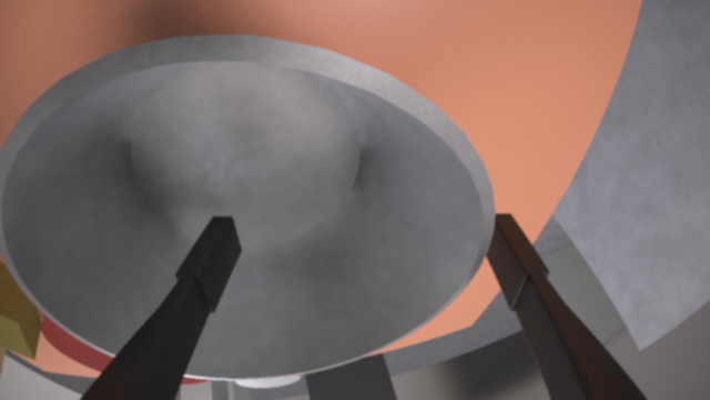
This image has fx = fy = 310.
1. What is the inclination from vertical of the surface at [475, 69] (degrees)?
90
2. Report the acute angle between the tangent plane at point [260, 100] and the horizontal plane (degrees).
0
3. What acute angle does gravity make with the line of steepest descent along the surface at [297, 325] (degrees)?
16
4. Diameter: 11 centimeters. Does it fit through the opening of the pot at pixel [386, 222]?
yes
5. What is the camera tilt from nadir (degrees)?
46
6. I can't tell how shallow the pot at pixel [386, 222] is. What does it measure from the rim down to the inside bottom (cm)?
8
